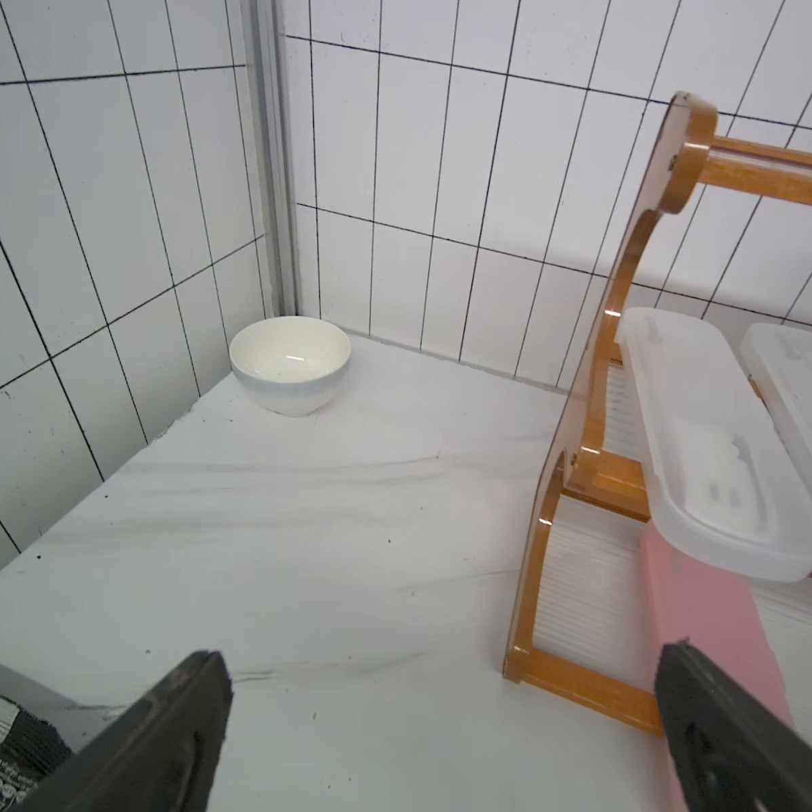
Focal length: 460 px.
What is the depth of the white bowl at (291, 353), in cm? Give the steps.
True size ≈ 12.7 cm
Edges: (229, 349), (343, 377)
Apparent size = √((343 - 229)² + (377 - 349)²) = 117 px
Depth = focal length · true size / apparent size = 460 · 12.7 / 117 = 49.9 cm
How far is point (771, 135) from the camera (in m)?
0.416
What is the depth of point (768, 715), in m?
0.071
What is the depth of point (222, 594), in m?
0.324
